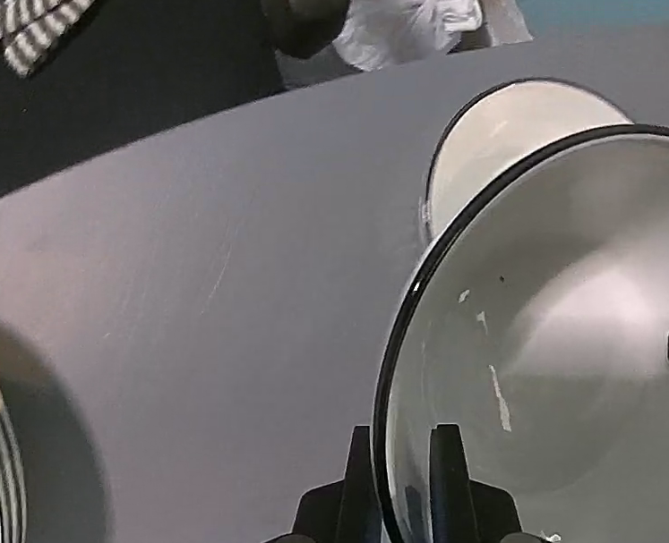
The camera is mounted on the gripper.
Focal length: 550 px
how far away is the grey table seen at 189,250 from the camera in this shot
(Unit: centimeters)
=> 23.5 centimeters
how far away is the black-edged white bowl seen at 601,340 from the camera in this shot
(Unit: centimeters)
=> 13.7 centimeters
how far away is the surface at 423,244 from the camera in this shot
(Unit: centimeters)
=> 24.3 centimeters
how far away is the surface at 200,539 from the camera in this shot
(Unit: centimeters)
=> 22.2 centimeters
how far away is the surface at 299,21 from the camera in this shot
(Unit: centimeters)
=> 32.5 centimeters
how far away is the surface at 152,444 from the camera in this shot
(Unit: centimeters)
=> 22.5 centimeters
